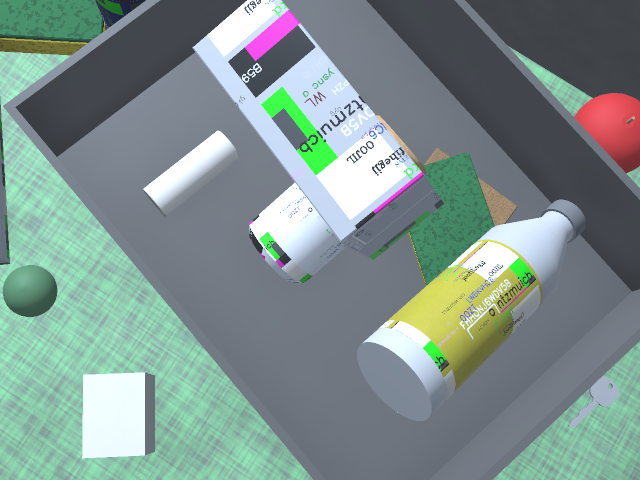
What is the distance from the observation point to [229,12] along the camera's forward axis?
0.702 meters

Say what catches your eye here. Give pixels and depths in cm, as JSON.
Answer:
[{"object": "ball", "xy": [30, 291], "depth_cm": 63.6}, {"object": "key", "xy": [598, 397], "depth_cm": 68.3}]

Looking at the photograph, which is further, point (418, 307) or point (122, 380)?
point (122, 380)

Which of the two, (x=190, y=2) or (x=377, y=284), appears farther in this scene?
(x=377, y=284)

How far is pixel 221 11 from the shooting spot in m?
0.689

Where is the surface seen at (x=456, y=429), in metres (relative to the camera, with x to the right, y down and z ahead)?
(0.107, 0.149, 0.671)

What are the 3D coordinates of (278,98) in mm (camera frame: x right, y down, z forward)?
(-25, -86, 519)

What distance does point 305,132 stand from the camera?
51.1 cm

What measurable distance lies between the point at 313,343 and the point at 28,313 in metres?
0.219

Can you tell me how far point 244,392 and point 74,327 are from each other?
190 millimetres

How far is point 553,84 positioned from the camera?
73.6cm

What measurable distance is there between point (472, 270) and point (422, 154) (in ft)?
0.593

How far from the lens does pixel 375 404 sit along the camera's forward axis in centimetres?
67.1

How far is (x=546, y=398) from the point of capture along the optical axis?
1.977 feet

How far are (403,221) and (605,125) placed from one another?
220mm

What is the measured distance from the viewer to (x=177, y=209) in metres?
0.692

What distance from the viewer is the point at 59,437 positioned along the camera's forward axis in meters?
0.654
